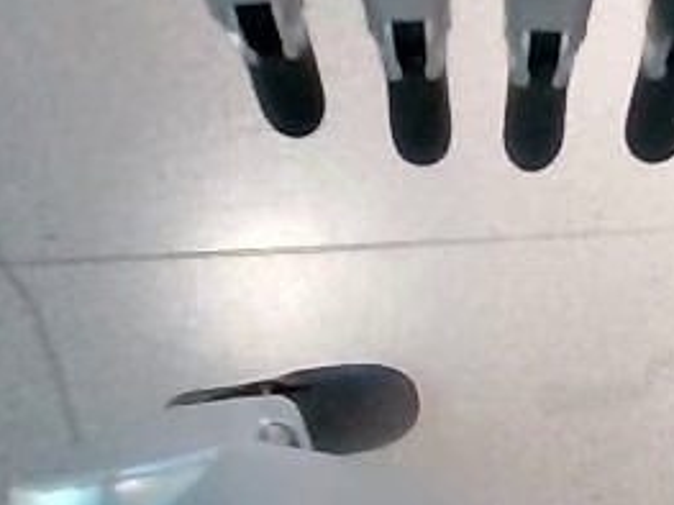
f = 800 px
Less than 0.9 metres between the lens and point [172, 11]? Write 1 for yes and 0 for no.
1

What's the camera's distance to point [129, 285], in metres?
It's 0.670 metres away.

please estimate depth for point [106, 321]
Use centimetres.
Estimated at 66.2 centimetres.

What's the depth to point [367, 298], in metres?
Somewhere near 0.676 metres.

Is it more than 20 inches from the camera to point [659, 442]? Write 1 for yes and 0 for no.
1

